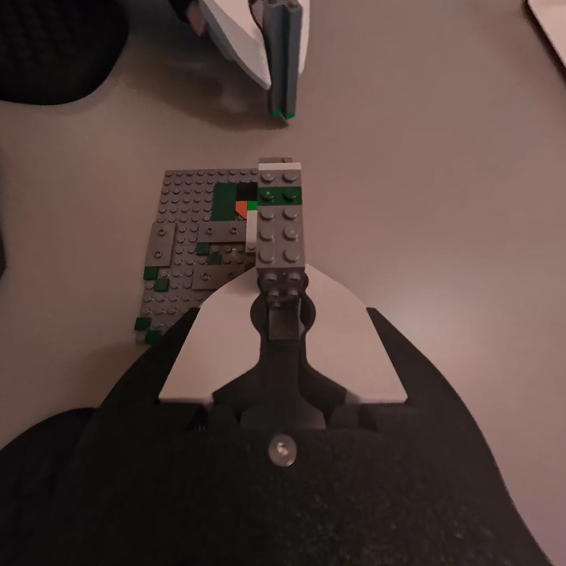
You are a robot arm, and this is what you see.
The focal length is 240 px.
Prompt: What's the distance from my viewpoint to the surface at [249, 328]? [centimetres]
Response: ~8.5 cm

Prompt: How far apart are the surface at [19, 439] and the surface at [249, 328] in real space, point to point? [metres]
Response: ~0.149 m

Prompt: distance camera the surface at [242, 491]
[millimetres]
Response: ~44 mm

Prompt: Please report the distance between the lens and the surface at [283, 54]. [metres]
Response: ~0.147 m

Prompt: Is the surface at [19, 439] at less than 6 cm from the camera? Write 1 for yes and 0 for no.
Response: 0

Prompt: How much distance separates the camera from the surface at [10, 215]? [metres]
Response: ~0.177 m

